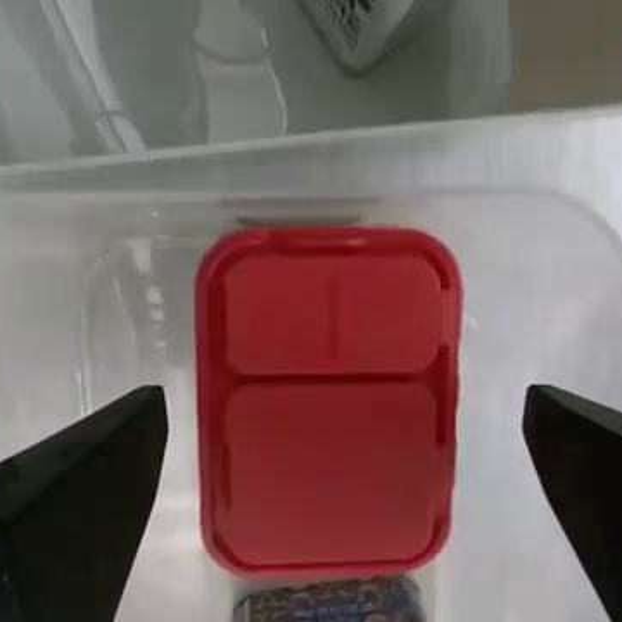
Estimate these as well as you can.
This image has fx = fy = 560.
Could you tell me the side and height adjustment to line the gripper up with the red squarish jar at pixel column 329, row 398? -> left: 5 millimetres / up: 7 millimetres
